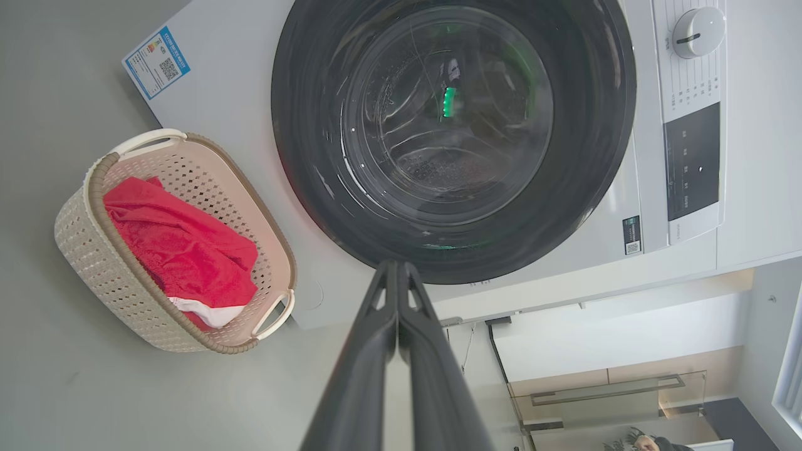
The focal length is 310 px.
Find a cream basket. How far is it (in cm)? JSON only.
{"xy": [204, 188], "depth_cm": 44.5}
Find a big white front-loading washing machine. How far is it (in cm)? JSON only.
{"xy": [477, 138], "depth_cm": 44.3}
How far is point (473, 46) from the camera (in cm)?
38.6
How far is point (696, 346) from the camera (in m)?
2.587
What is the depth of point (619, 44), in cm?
32.2
